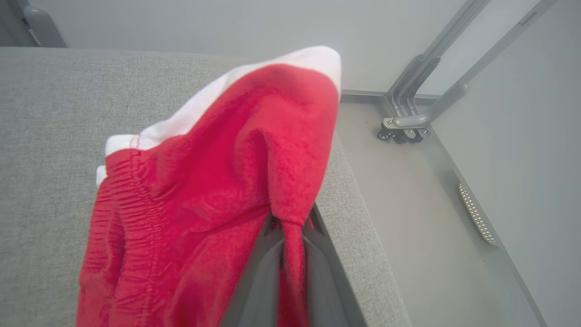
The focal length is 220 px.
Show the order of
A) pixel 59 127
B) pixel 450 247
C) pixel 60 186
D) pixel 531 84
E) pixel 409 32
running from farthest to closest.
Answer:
pixel 409 32 > pixel 450 247 > pixel 531 84 > pixel 59 127 > pixel 60 186

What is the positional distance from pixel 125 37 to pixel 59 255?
1.547 feet

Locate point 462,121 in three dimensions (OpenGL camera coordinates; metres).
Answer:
(0.466, 0.110, -0.590)

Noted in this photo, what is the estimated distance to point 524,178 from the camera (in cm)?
47.2

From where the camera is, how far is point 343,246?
0.184m

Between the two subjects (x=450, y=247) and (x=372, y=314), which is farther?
(x=450, y=247)

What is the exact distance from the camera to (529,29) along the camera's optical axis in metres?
0.444

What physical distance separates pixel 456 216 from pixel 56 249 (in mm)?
764

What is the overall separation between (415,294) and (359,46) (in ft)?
2.077

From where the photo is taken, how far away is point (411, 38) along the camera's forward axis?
2.059ft

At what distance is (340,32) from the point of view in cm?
57.2

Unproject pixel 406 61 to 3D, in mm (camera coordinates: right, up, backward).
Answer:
(373, 322, -702)

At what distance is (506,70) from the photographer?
492 mm

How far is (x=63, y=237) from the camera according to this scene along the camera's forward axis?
0.130m

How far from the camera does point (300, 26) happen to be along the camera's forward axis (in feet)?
1.767

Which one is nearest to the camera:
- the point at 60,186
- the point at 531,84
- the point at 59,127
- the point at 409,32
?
the point at 60,186

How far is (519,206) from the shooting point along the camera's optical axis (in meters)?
0.481

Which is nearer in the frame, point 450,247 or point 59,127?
point 59,127

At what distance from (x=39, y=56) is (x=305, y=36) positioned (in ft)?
1.672

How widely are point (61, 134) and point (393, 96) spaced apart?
2.769ft

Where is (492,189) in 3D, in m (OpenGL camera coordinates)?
(0.491, -0.063, -0.525)

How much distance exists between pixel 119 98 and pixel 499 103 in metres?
0.720
